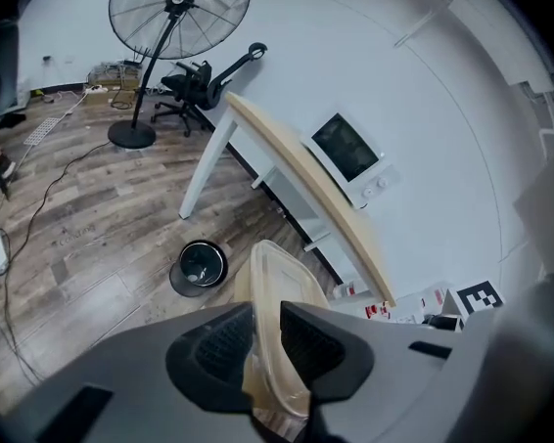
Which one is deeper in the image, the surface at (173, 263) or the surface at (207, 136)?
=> surface at (207, 136)
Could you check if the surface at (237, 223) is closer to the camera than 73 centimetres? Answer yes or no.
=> No
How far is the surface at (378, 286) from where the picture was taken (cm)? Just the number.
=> 49
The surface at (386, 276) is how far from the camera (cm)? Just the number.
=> 55
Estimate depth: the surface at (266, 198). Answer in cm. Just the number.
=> 173
